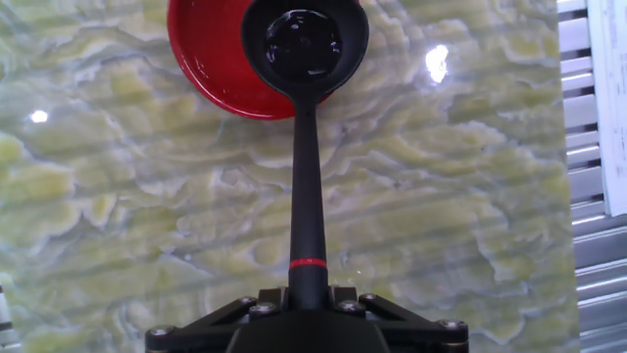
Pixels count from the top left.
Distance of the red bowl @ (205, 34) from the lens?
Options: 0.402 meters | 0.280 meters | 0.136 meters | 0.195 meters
0.402 meters
